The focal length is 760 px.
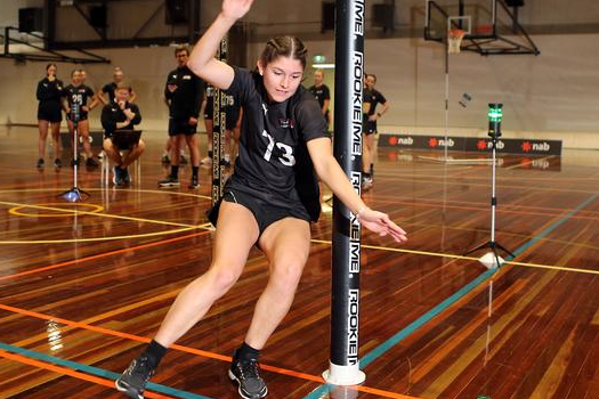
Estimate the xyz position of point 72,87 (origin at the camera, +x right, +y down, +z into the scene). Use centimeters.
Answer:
(-385, -190, 1272)

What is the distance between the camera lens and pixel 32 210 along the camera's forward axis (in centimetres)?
883

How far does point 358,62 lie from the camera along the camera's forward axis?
3458mm

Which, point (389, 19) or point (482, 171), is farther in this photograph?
point (389, 19)

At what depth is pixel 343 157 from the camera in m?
3.54

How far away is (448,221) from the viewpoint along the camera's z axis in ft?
28.5

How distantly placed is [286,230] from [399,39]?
2198cm

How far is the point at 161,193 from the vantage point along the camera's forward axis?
10679 millimetres

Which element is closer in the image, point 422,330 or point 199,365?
point 199,365

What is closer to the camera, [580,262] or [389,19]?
[580,262]

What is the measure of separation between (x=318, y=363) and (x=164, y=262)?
2.63m

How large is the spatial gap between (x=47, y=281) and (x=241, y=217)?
266cm

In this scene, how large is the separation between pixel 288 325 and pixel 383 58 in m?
21.2

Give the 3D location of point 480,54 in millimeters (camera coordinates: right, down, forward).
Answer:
(5519, -4430, 23283)

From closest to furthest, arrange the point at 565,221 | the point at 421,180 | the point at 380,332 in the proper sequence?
the point at 380,332 → the point at 565,221 → the point at 421,180

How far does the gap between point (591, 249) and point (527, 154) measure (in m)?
14.8

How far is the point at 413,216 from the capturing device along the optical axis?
29.8 ft

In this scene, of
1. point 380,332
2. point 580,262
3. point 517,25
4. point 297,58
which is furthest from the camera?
point 517,25

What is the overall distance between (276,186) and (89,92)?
10500 mm

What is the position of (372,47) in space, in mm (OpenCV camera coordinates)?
(2393, -4999, 24966)

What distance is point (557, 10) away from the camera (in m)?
22.6

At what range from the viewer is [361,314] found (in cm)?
495

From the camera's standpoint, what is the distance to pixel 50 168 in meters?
14.0
